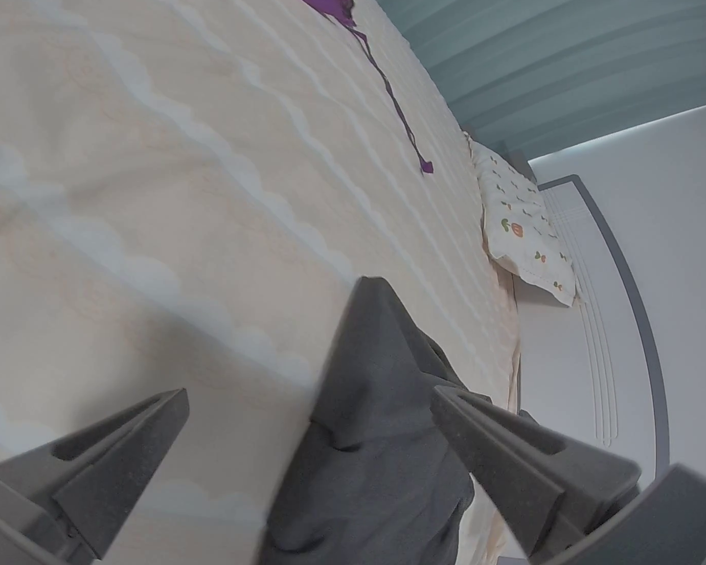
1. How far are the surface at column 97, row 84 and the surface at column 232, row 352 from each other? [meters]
about 0.146 m
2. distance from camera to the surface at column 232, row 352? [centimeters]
about 11.2 cm
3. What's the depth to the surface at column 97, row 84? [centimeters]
about 6.7 cm
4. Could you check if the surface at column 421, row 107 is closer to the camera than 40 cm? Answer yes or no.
no
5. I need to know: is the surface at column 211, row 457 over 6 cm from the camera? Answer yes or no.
yes
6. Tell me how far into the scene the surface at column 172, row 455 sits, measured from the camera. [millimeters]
about 80 mm
